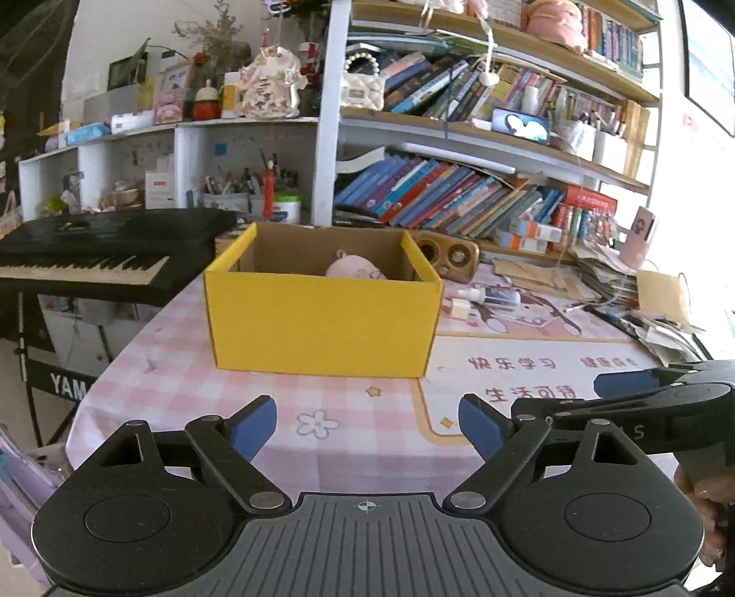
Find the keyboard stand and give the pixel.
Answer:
(65, 386)

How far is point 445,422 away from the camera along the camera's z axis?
0.329m

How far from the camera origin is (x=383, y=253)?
0.525 meters

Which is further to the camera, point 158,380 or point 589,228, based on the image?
point 589,228

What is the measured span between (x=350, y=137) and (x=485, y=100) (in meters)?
0.413

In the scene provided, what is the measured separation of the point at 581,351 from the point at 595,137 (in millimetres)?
616

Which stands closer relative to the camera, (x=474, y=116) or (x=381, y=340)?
(x=381, y=340)

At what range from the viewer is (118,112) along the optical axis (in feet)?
2.542

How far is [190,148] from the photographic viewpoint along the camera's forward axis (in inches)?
31.06

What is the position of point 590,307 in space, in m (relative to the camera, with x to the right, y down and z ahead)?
(0.480, -0.021, 0.634)

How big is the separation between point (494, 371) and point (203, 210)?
743 mm

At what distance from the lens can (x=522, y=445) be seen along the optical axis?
78mm

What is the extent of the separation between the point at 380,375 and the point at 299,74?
0.657 m

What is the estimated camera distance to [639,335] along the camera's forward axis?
0.517m

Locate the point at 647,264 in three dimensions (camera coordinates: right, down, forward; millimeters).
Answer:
(732, -139, 678)

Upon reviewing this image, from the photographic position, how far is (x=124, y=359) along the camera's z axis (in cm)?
34.4

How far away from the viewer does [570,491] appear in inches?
2.20
